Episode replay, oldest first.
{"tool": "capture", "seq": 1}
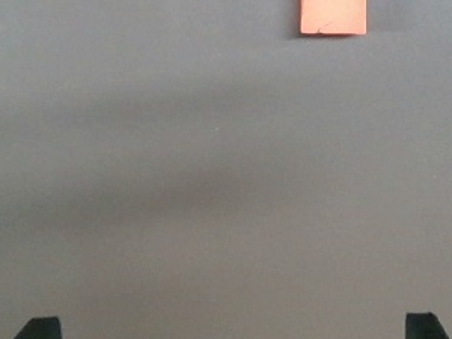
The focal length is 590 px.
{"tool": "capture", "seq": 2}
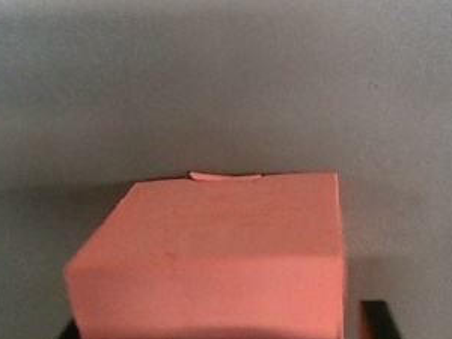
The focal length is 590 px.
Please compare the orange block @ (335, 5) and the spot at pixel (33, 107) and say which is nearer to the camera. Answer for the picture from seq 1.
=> the orange block @ (335, 5)
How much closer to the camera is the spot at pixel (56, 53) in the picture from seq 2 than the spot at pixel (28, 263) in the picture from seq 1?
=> 53.1 centimetres
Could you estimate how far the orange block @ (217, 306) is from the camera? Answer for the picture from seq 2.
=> around 12.6 centimetres
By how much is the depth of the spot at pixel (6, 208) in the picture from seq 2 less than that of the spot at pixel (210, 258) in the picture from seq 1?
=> 48.7 centimetres
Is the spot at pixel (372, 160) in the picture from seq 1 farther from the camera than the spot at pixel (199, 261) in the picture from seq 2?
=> yes
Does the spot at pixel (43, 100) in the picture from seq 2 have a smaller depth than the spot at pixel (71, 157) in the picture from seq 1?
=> yes
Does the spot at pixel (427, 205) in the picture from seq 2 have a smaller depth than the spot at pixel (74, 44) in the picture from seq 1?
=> yes
